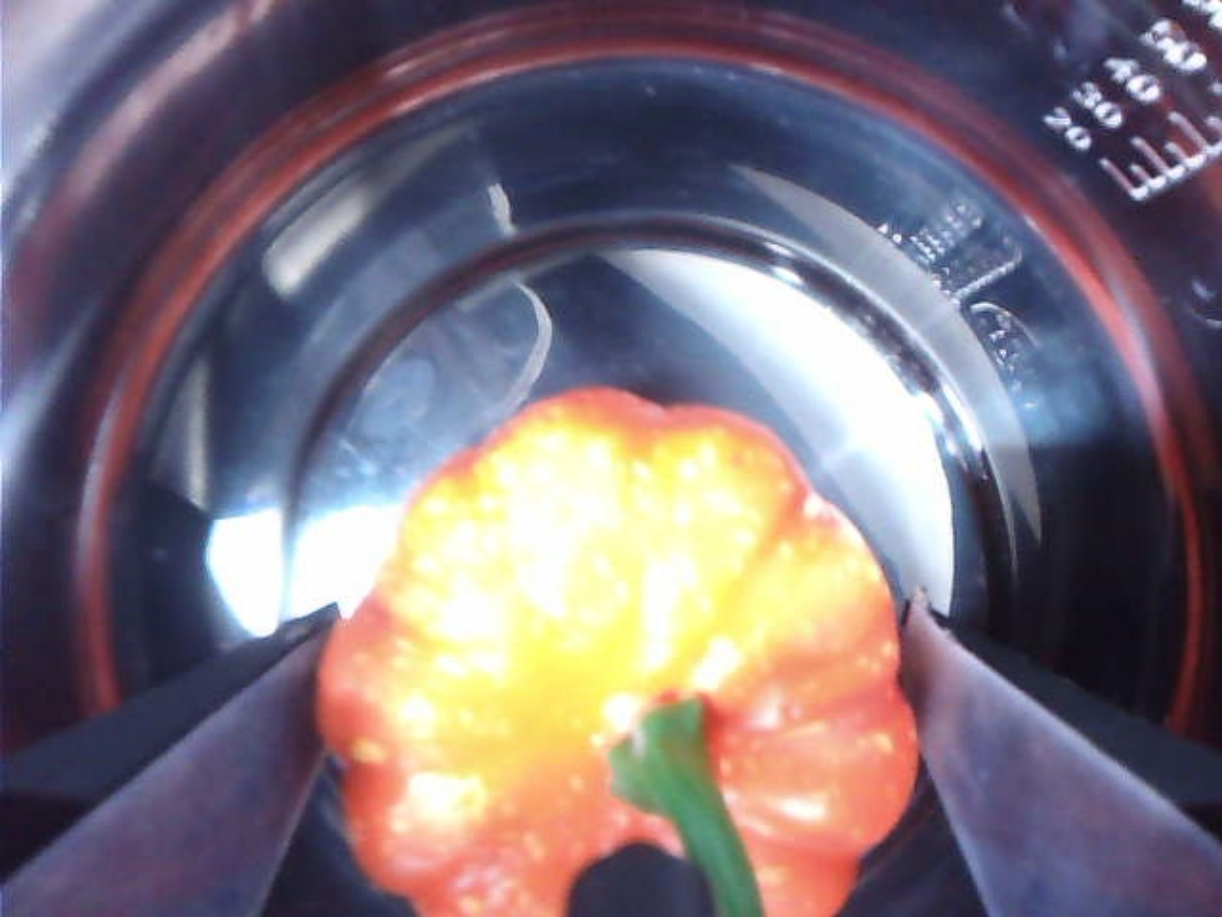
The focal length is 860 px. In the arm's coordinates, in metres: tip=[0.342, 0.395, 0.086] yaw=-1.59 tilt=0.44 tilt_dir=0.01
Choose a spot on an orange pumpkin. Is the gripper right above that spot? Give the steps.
Orange pumpkin: pixel (575, 575)
Spot straight below the gripper: (625, 622)
Gap right in the image ~ -0.006 m
Gap up in the image ~ 0.010 m
Image right, in the arm's axes = (cos(yaw), sin(yaw)) = (cos(-1.59), sin(-1.59)) = (-0.019, -1.000)
Image up, in the arm's axes = (-sin(yaw), cos(yaw)) = (1.000, -0.019)
Move = gap right * image right + gap up * image up = -0.006 * (-0.019, -1.000) + 0.010 * (1.000, -0.019) = (0.010, 0.006) m
New position = tip + move = (0.342, 0.395) + (0.010, 0.006) = (0.352, 0.401) m
Length of the move = sqrt(0.010**2 + 0.006**2) = 0.012 m
Lined up (within 0.02 m)? 0.012 < 0.02, so yes
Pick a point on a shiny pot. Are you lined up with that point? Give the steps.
Shiny pot: pixel (1070, 383)
Spot straight below the gripper: (625, 622)
Gap right in the image ~ 0.076 m
Gap up in the image ~ 0.040 m
Image right, in the arm's axes = (cos(yaw), sin(yaw)) = (cos(-1.59), sin(-1.59)) = (-0.019, -1.000)
Image up, in the arm's axes = (-sin(yaw), cos(yaw)) = (1.000, -0.019)
Move = gap right * image right + gap up * image up = 0.076 * (-0.019, -1.000) + 0.040 * (1.000, -0.019) = (0.039, -0.077) m
New position = tip + move = (0.342, 0.395) + (0.039, -0.077) = (0.381, 0.318) m
Length of the move = sqrt(0.039**2 + (-0.077)**2) = 0.086 m
Lined up (within 0.02 m)? 0.086 >= 0.02, so no
